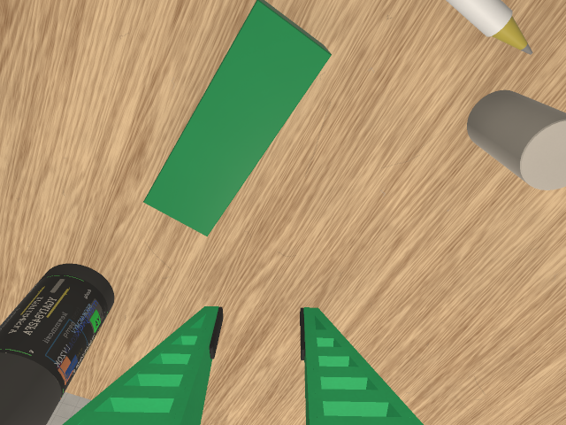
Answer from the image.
For this image, determine the depth of the cylinder at pixel column 522, row 137. Answer in centimeters. Digits only.
=> 21.0
Is the separation between the block at pixel column 237, row 118 and the camera under 9 centimetres?
=> nope
Work out how far the spot at column 72, row 298 is from the camera's viewpoint. Answer in centimeters. Digits only.
=> 29.9
